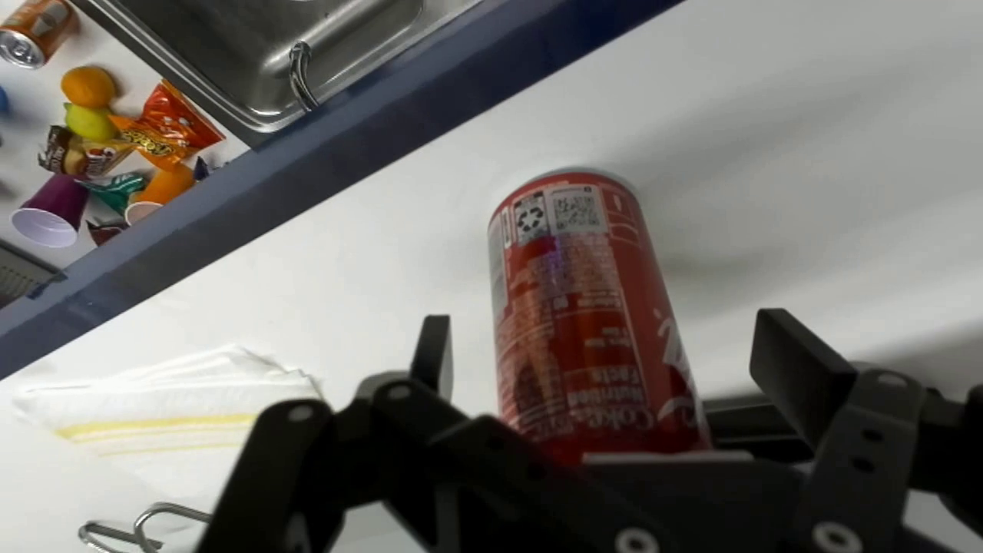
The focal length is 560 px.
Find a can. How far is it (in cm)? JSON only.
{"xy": [595, 381], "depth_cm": 13.9}
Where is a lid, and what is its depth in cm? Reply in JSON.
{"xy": [21, 52], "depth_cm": 72.4}
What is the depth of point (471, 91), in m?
0.17
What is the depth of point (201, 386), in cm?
27.8
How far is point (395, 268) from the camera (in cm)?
21.9
